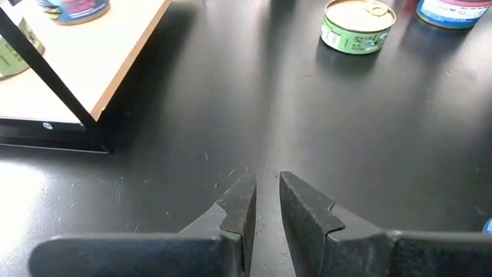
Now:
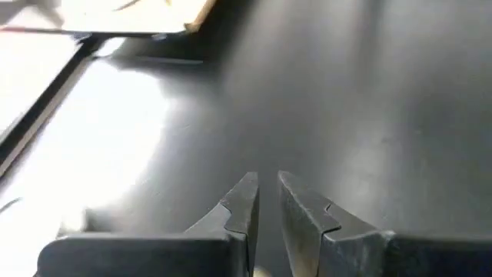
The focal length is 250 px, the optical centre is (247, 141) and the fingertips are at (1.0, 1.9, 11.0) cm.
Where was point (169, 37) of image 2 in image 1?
[57, 128]
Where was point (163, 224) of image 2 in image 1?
out of view
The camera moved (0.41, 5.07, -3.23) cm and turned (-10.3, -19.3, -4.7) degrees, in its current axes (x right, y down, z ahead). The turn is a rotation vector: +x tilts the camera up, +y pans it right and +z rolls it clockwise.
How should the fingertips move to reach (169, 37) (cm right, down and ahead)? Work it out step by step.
In image 1: (57, 128)
Lens distortion: small
With the camera's turn undone = (57, 128) rotated by (10.3, 19.3, 4.7) degrees = (166, 77)
Disparity in y = 77 - 37 = 40 px
Pixels from centre = 77 - 141 = -64 px
Depth = (focal length * move down - pixels from centre * move ahead) / disparity = (250 * 5.07 - (-64) * (-3.23)) / 40 = (1267.5 - 206.72) / 40 = 1060.78 / 40 = 26.5 cm
Right of the camera ~ -8.4 cm
Down from the camera ~ -11.1 cm
Offset = (right, down, depth) - fingertips = (-8.4, -11.1, 26.5) - (1.0, 1.9, 11.0) = (-9.4, -13.0, 15.5) cm
Between the fingers? no
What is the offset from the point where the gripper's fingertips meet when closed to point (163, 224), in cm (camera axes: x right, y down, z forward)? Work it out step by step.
In image 1: out of view, so can't triangulate
Depth by eye ~ 20.7 cm
Right of the camera = (x - centre x) * depth / focal length = (163 - 247) * 20.7 / 250 = -7.0 cm
Down from the camera = (y - centre y) * depth / focal length = (224 - 141) * 20.7 / 250 = 6.9 cm
Offset = (right, down, depth) - fingertips = (-7.0, 6.9, 20.7) - (1.0, 1.9, 11.0) = (-8.0, 5.0, 9.7) cm
Between the fingers? no
